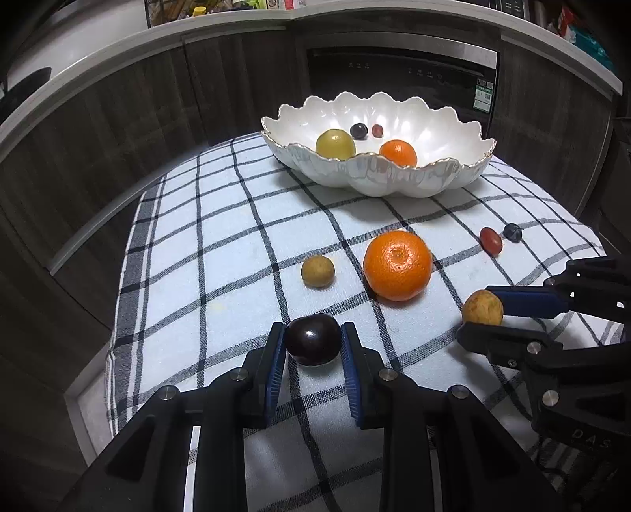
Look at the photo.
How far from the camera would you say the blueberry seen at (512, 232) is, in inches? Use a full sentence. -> The blueberry seen at (512, 232) has a depth from the camera of 7 in.
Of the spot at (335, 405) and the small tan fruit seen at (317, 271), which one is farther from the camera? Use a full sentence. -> Depth comparison of the small tan fruit seen at (317, 271) and the spot at (335, 405): the farther is the small tan fruit seen at (317, 271).
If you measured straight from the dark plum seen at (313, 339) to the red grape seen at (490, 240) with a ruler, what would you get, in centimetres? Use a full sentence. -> The vector from the dark plum seen at (313, 339) to the red grape seen at (490, 240) has a length of 18 cm.
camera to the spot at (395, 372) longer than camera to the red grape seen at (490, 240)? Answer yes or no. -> no
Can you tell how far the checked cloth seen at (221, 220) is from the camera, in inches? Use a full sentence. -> Along the camera's viewing axis, the checked cloth seen at (221, 220) is 9 in out.
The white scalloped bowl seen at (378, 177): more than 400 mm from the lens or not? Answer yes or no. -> no
